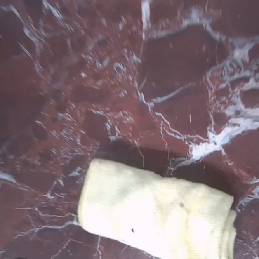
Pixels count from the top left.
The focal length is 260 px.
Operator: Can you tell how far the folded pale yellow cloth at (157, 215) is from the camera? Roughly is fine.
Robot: 227mm
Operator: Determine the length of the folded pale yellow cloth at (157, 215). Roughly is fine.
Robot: 144mm
